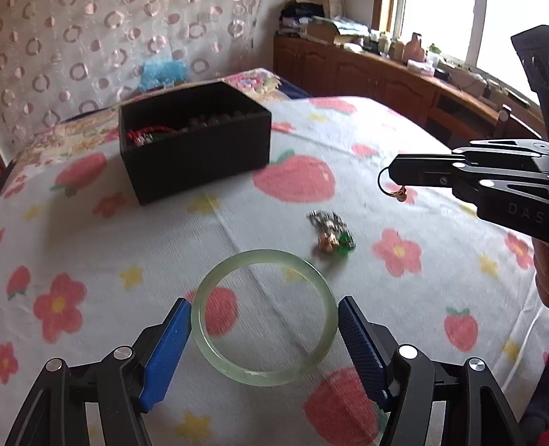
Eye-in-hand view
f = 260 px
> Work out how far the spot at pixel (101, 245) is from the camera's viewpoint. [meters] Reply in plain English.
The spot at pixel (101, 245) appears at a camera distance of 0.169 m.
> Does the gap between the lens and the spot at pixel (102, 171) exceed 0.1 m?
yes
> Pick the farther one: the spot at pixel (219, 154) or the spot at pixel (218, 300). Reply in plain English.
Of the spot at pixel (219, 154) and the spot at pixel (218, 300), the more remote from the camera is the spot at pixel (219, 154).
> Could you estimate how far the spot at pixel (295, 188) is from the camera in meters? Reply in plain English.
The picture puts the spot at pixel (295, 188) at a depth of 0.224 m.
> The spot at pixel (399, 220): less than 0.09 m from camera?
no
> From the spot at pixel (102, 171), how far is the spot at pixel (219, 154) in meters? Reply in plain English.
Measured point to point, the spot at pixel (102, 171) and the spot at pixel (219, 154) are 0.148 m apart.
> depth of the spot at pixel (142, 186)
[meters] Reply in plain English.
The distance between the lens and the spot at pixel (142, 186) is 0.186 m.
